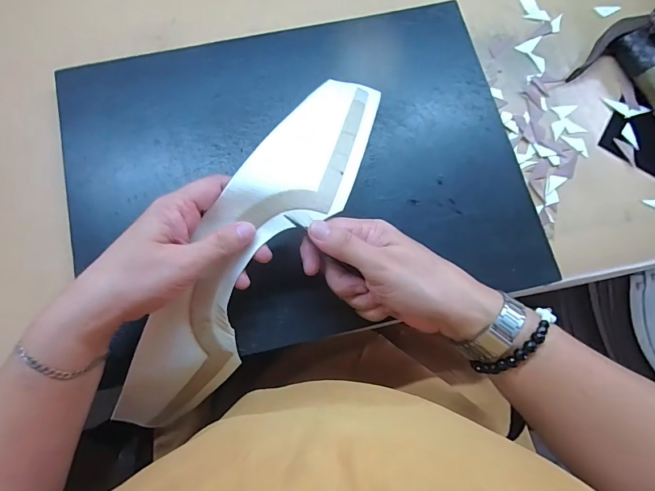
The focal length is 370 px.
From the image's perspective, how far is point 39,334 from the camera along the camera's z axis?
20.5 cm

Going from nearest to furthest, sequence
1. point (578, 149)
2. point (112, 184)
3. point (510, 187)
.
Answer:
1. point (112, 184)
2. point (510, 187)
3. point (578, 149)

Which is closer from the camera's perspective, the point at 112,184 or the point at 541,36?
the point at 112,184

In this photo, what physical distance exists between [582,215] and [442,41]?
0.712 ft

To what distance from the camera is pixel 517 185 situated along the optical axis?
35.8 cm

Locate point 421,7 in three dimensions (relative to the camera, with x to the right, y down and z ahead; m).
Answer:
(0.093, -0.245, 0.391)

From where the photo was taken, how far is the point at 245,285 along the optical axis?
0.27 m

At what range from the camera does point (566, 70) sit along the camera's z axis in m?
0.42

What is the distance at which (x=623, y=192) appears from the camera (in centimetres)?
39.1

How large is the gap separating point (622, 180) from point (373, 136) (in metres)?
0.25

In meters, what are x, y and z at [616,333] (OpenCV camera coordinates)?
(0.466, 0.144, 0.658)

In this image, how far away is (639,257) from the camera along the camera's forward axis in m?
0.39

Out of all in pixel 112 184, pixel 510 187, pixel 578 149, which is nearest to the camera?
pixel 112 184

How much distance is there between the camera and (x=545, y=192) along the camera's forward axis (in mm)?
384

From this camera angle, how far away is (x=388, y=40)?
1.237 feet

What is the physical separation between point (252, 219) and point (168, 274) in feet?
0.24

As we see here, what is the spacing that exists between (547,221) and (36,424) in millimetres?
440

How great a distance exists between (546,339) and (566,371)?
0.065 feet

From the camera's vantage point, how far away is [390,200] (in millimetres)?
342

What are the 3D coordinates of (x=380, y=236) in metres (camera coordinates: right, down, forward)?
(0.036, -0.007, 0.265)

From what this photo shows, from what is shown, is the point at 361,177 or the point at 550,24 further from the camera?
the point at 550,24

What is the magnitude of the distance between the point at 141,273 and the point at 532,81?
0.42m

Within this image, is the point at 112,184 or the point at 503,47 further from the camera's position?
the point at 503,47
